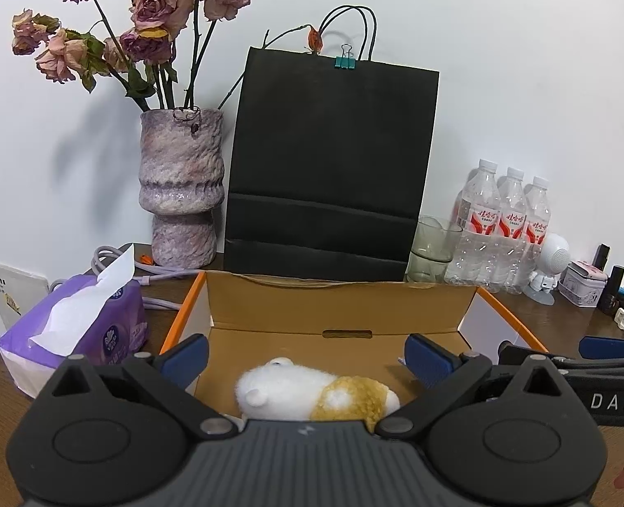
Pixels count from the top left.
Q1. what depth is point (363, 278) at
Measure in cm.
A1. 42.1 centimeters

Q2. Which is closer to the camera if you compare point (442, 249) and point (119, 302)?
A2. Point (119, 302)

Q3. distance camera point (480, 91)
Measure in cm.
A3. 41.8 centimeters

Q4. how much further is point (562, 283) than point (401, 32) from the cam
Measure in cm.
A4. 13.9 centimeters

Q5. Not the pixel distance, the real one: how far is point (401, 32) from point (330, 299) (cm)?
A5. 43.2 centimeters

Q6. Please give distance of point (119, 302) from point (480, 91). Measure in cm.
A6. 59.0 centimeters

